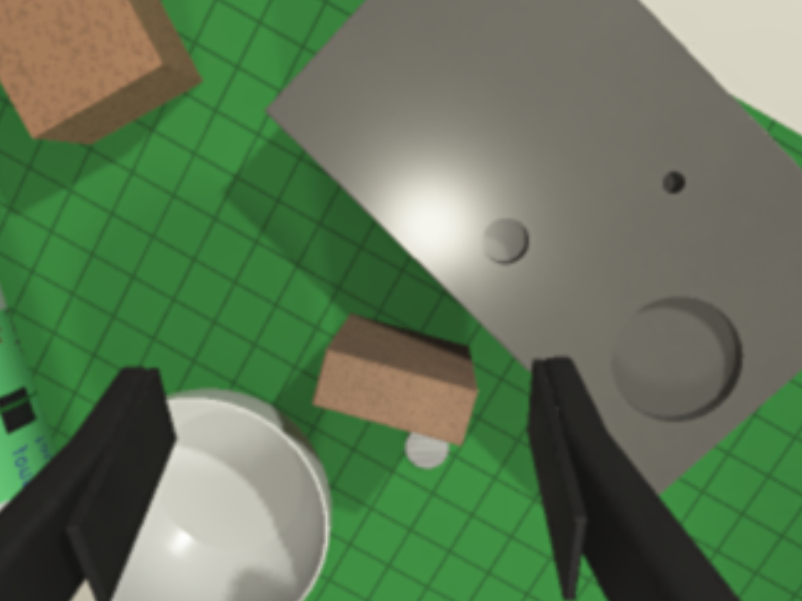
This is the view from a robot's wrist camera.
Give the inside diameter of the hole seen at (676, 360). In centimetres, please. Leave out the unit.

4.6

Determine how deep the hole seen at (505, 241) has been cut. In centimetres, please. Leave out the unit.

1.0

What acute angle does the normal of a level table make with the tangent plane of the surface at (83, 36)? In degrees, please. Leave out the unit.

90

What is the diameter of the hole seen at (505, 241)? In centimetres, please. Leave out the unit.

1.6

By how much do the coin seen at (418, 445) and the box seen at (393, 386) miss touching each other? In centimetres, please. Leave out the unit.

1.9

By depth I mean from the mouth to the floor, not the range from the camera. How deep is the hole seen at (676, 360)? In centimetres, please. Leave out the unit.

0.7

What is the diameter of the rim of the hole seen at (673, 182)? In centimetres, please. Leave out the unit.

0.8

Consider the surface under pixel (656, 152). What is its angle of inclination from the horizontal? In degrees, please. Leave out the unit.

0

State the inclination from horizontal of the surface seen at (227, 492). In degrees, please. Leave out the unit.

0

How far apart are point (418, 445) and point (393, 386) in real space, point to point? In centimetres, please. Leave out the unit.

7.8

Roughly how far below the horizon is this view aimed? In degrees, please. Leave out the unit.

80

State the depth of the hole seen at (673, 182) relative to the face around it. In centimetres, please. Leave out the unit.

1.2

